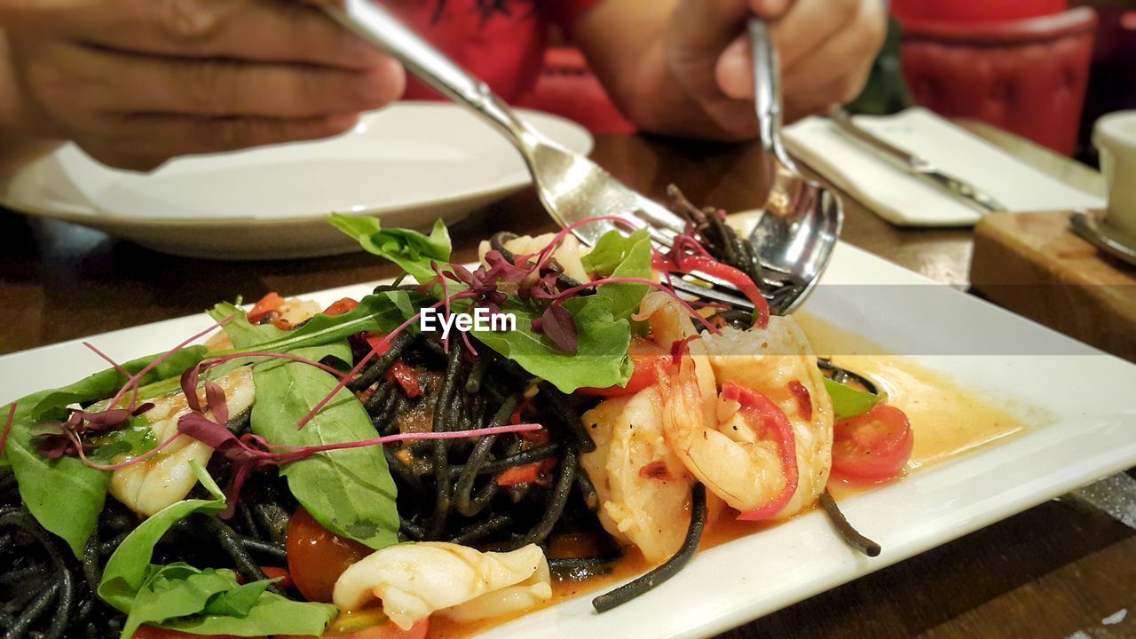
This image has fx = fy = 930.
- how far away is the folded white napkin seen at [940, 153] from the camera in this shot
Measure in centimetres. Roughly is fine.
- 54 cm.
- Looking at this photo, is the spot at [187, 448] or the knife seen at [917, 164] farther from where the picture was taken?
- I'd go with the knife seen at [917, 164].
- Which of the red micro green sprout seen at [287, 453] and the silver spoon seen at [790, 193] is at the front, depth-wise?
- The nearer one is the red micro green sprout.
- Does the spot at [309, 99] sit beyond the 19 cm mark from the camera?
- yes
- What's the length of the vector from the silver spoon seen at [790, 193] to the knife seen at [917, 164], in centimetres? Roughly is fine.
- I get 14 cm.
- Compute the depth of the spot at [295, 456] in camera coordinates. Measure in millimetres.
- I'd estimate 234 mm.
